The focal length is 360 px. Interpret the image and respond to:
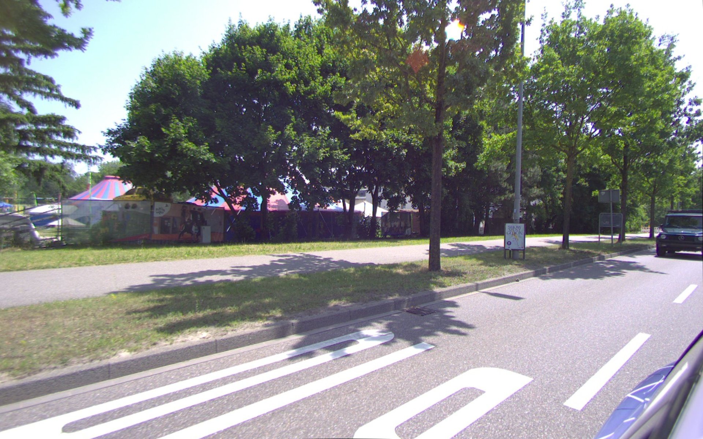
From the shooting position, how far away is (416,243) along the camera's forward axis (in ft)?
52.9

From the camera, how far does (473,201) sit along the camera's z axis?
97.6 feet

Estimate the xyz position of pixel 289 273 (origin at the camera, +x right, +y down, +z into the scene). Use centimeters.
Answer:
(-126, 123, 797)

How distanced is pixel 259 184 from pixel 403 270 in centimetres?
940

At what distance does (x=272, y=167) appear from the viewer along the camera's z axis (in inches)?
625

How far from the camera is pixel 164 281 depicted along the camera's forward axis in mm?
6933

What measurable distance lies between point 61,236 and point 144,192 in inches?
183

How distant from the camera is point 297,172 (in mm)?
16812

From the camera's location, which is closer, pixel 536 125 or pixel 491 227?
pixel 536 125

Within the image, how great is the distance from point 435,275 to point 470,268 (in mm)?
1665

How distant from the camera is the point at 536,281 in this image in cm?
873

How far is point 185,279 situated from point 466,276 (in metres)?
5.99

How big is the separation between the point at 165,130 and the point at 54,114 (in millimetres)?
3656

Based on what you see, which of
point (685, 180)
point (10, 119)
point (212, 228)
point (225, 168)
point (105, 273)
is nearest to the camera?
point (105, 273)

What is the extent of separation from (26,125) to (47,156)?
1.38m

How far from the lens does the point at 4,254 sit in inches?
424

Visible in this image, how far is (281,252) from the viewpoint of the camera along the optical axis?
11330mm

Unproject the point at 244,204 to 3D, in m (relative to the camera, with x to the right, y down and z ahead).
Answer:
(-4.89, -0.50, 17.30)

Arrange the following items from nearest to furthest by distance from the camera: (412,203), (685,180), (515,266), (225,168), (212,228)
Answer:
(515,266) < (225,168) < (212,228) < (412,203) < (685,180)

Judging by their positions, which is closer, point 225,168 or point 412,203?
point 225,168

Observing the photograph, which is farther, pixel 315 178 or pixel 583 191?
pixel 583 191

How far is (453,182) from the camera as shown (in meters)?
27.1

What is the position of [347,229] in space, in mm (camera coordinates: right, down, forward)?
(53, 899, 24492)
